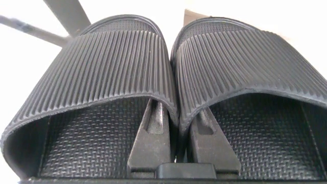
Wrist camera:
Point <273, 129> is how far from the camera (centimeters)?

That's 10.3 centimeters.

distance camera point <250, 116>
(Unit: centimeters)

10.8 centimeters, roughly.

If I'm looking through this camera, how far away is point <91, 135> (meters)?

That's 0.101 meters.

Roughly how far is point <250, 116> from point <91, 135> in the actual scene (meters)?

I'd say 0.101 meters.

